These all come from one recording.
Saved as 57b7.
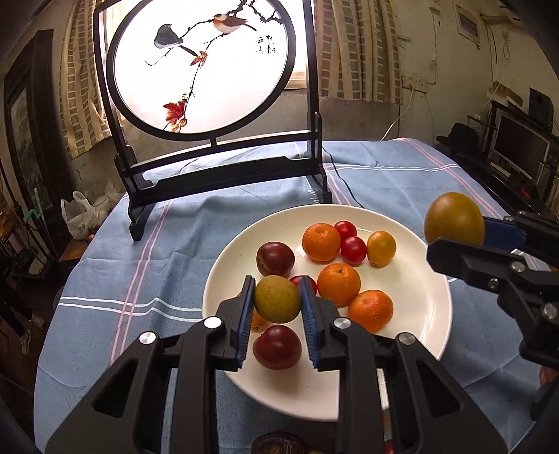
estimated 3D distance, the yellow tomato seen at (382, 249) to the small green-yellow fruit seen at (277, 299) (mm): 169
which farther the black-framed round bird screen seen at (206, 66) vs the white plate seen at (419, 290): black-framed round bird screen
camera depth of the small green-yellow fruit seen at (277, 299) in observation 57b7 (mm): 103
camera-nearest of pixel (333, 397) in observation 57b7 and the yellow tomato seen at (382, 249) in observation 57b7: pixel (333, 397) in observation 57b7
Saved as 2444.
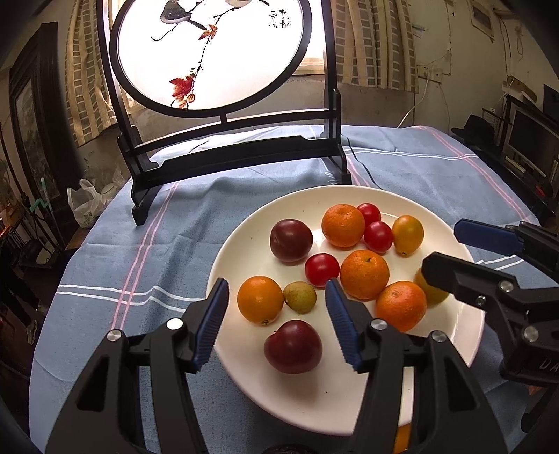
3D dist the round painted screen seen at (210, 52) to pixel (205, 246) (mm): 271
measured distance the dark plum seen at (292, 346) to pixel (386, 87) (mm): 977
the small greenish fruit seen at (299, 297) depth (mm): 164
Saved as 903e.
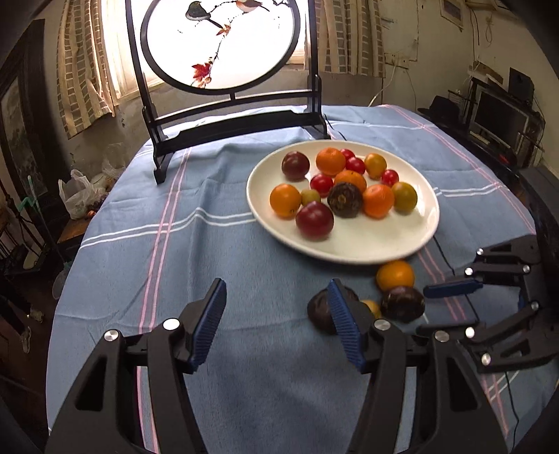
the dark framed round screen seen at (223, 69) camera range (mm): 310
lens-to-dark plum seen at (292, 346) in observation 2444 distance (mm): 120
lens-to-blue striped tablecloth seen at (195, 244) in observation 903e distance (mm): 224
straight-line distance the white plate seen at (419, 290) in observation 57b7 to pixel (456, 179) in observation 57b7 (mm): 388
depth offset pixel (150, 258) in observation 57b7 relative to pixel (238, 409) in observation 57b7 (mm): 145
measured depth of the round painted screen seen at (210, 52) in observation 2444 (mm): 214
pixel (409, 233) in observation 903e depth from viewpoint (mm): 219
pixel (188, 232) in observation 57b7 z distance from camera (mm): 309
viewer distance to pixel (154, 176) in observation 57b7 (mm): 485
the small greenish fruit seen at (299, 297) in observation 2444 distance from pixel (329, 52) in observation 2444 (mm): 321
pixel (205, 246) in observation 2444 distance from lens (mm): 251
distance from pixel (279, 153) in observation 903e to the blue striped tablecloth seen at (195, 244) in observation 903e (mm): 195
